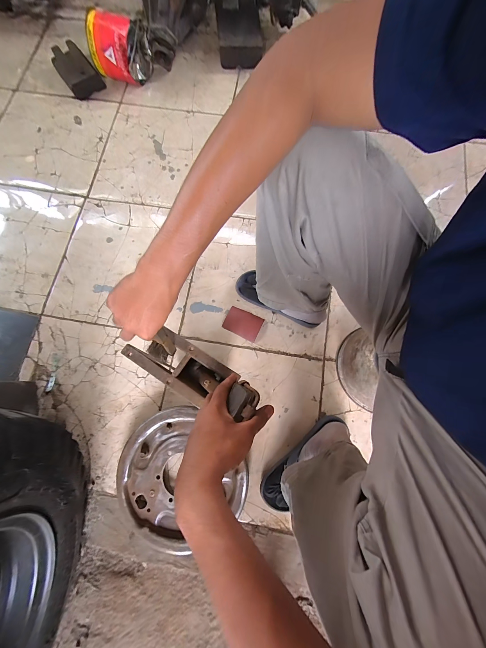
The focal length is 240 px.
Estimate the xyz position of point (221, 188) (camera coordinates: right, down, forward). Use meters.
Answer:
(-0.021, -0.131, 0.231)

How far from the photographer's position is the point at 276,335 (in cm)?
66.7

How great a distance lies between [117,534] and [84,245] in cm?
78.3

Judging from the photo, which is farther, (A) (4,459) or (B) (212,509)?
(A) (4,459)

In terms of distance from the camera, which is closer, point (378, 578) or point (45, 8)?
point (378, 578)

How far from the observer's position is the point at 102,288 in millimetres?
696

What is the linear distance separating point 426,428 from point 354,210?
0.281 metres

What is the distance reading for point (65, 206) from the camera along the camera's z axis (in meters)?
0.751

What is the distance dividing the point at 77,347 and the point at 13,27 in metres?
1.202

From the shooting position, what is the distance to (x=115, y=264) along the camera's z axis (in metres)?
0.715

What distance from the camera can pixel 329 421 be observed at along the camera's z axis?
0.578m

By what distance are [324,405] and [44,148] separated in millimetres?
1192

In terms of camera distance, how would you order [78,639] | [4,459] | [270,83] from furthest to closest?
[78,639]
[4,459]
[270,83]

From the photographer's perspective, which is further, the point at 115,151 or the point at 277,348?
the point at 115,151

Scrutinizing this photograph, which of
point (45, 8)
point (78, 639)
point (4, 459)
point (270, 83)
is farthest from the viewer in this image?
point (45, 8)

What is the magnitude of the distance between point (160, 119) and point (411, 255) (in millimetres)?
940

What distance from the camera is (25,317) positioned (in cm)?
67.6

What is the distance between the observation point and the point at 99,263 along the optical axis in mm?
718

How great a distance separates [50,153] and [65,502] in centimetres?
100.9

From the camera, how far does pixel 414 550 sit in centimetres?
20.8

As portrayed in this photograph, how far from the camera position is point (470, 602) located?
0.172m

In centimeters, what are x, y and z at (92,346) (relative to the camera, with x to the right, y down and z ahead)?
(-42.1, 6.2, 66.5)

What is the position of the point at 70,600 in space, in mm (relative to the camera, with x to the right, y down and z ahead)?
(-391, 626, 540)
